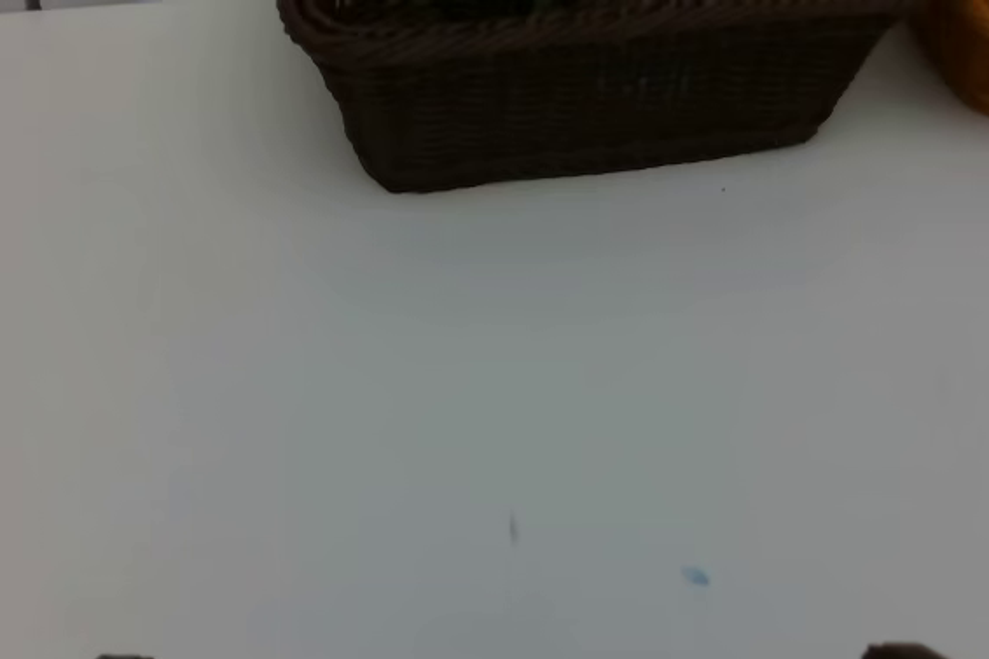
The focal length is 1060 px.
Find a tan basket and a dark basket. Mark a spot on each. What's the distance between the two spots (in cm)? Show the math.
Tan basket: at (977, 39), depth ≈ 56.9 cm
Dark basket: at (593, 86), depth ≈ 50.2 cm
Offset across the image ≈ 21.6 cm
Depth offset = 56.9 - 50.2 = 6.7 cm
Straight-line distance = sqrt(offset across the image^2 + depth offset^2) = sqrt(21.6^2 + 6.7^2) = 22.6 cm
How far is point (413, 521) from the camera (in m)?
0.423
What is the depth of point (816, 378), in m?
0.474
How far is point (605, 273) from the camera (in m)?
0.516
